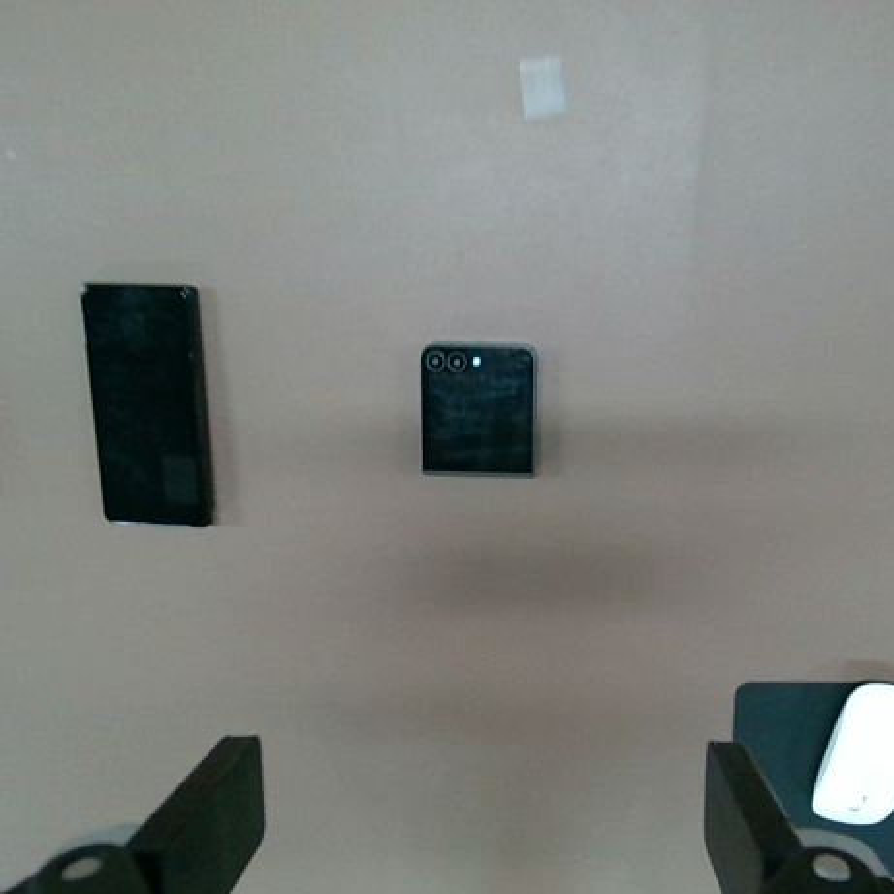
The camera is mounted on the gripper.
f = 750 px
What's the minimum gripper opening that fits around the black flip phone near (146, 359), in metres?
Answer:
From the image, the width of the black flip phone near (146, 359) is estimated at 0.075 m.
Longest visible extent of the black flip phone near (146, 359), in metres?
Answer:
A ruler laid along the black flip phone near (146, 359) would read about 0.154 m.
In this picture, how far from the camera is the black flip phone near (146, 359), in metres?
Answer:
In camera coordinates, the black flip phone near (146, 359) has a depth of 0.474 m.
